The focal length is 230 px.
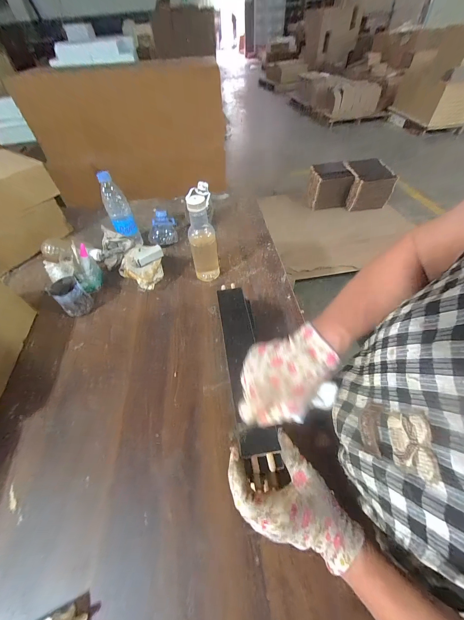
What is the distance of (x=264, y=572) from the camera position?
11.80 inches

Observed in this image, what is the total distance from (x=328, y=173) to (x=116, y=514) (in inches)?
86.39

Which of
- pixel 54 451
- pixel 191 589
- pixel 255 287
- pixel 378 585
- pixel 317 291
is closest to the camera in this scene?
pixel 378 585

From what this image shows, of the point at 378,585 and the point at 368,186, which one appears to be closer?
the point at 378,585

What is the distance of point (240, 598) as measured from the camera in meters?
0.287

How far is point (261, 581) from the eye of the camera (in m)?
0.295

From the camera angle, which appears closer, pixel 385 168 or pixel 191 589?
pixel 191 589

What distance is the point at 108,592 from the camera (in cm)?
29.2

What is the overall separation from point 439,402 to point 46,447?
536 millimetres

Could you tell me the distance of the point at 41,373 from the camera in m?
0.479

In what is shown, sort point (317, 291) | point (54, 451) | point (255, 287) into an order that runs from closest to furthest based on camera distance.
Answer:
point (54, 451), point (255, 287), point (317, 291)

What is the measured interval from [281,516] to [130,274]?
0.536 metres

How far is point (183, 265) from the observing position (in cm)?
66.9

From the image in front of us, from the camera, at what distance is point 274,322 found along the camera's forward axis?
534 millimetres

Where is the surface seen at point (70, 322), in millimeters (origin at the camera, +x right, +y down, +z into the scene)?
(-381, 30, 553)

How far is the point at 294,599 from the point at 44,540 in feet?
1.099

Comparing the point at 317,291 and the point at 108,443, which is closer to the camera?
the point at 108,443

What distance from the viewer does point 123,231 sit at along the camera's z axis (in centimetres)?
68.0

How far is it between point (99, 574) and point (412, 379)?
438 millimetres

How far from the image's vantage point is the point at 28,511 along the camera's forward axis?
0.341 meters

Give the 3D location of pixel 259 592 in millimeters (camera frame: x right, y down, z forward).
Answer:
(34, 348, 289)

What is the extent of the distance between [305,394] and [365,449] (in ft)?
0.225

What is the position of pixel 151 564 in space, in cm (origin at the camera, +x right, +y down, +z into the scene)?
(-10.5, 33.3, 30.7)
